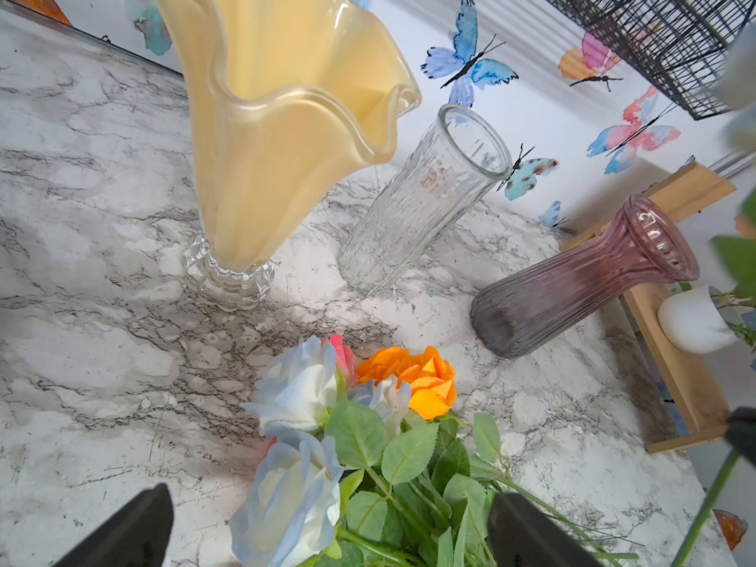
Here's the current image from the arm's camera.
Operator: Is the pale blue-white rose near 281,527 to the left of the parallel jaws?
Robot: Yes.
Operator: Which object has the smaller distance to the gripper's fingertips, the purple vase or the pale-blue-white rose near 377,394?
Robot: pale-blue-white rose
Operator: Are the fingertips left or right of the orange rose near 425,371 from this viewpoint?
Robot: left
